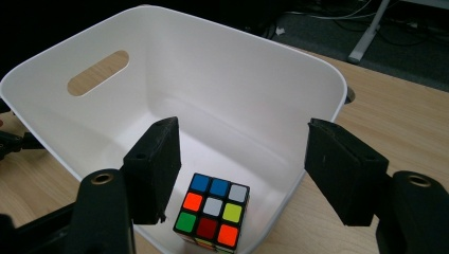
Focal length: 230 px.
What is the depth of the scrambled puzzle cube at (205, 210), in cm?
20.8
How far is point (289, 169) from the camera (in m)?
0.285
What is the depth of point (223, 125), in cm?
33.1
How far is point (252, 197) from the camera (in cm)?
27.0
